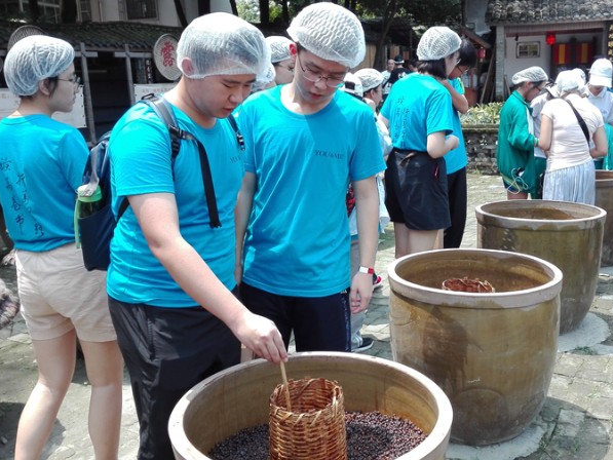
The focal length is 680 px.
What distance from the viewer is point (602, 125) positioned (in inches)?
206

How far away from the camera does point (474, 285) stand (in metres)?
3.19

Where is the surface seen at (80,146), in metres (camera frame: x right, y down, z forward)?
(-0.87, -0.32, 2.68)

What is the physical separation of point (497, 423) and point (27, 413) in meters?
1.98

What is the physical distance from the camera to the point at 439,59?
4.14 m

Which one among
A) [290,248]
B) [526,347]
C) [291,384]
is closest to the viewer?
[291,384]

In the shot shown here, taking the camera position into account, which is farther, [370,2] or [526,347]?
[370,2]

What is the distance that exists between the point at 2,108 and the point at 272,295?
9392 mm

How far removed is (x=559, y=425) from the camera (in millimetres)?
3319

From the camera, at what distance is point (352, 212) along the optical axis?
3973 mm

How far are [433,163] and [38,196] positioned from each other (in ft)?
7.65

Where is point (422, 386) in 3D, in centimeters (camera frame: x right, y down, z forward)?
(34, 46, 199)

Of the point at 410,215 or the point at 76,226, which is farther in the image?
the point at 410,215

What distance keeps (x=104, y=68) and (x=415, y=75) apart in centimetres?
1334

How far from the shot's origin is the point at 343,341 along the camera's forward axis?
2600mm

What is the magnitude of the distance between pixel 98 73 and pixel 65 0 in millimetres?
1753

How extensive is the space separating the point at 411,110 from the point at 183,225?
7.86 feet

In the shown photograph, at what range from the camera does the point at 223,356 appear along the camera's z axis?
7.06 feet

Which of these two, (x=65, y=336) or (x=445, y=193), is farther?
(x=445, y=193)

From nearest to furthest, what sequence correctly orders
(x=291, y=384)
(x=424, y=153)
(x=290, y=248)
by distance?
1. (x=291, y=384)
2. (x=290, y=248)
3. (x=424, y=153)

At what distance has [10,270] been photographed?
277 inches

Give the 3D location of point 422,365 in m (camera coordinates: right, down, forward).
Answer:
(0.51, 0.60, 2.99)

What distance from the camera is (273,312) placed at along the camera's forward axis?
254cm
